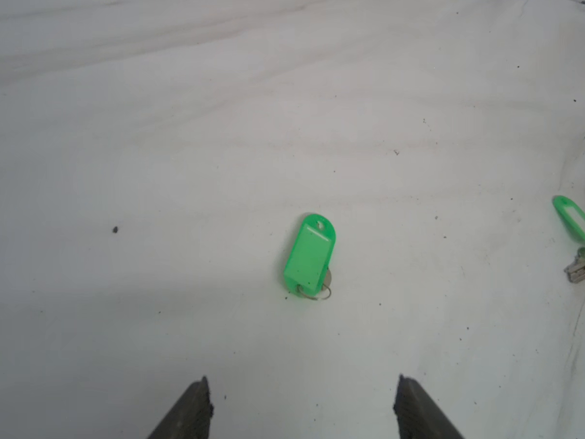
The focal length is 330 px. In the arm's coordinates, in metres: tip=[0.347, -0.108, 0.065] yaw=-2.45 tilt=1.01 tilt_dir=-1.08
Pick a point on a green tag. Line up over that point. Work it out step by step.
Green tag: at (308, 261)
Where the gripper would land: (260, 406)
Error right in the image ≈ 0.020 m
Error up in the image ≈ 0.063 m
Image right, in the arm's axes = (cos(yaw), sin(yaw)) = (cos(-2.45), sin(-2.45)) = (-0.770, -0.638)
Image up, in the arm's axes = (-sin(yaw), cos(yaw)) = (0.638, -0.770)
Move = error right × image right + error up × image up = 0.020 × (-0.770, -0.638) + 0.063 × (0.638, -0.770) = (0.025, -0.061) m
Target = tip + move = (0.347, -0.108) + (0.025, -0.061) = (0.372, -0.169) m
Length of the move = √(0.025² + (-0.061)²) = 0.066 m
Already lined up (within 0.02 m)? 0.066 ≥ 0.02, so no
